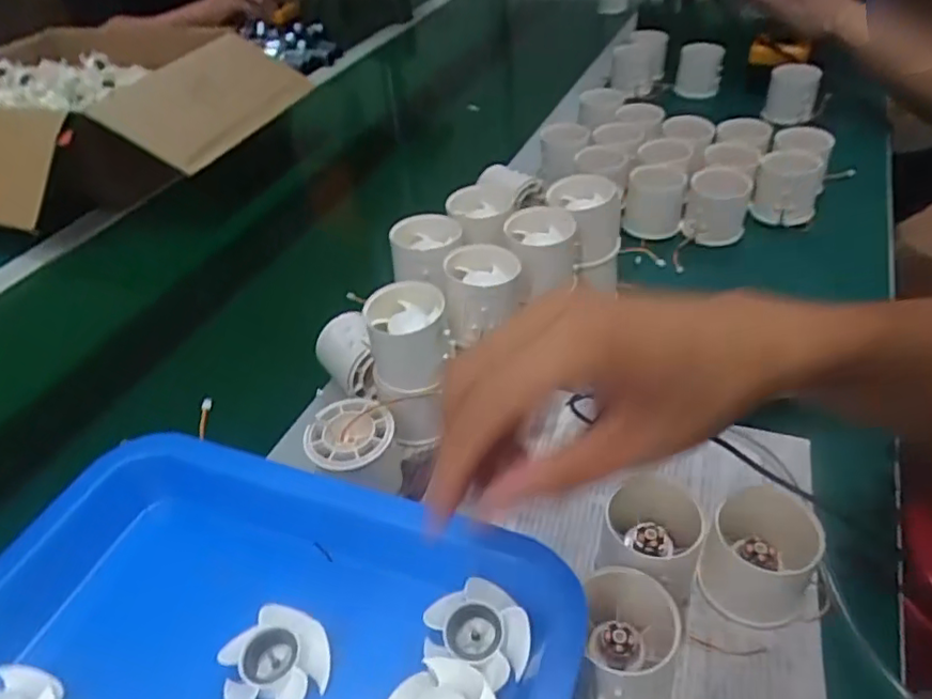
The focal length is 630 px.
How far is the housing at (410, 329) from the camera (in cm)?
40.6
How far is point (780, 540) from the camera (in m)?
0.322
